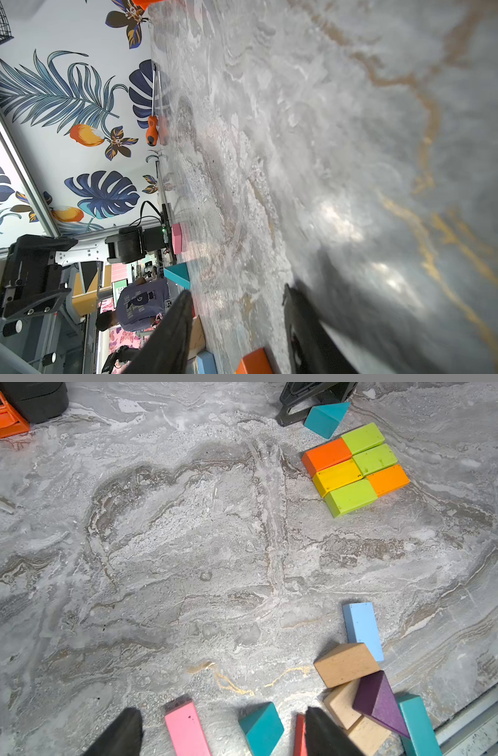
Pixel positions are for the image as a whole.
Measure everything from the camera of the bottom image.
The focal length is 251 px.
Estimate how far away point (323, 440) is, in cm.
34.9
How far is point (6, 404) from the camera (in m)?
0.258
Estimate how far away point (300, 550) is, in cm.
30.6
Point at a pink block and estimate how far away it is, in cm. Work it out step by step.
Location: (190, 743)
Opposite edges: (173, 746), (204, 734)
Span in the image = √((204 - 173)² + (746 - 734)²) = 33 px
Physical span ≈ 3.0 cm
Depth = focal length × physical span / span in the image = 251 × 3.0 / 33 = 22.8 cm
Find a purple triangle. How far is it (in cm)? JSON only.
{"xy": [375, 703], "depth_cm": 23.0}
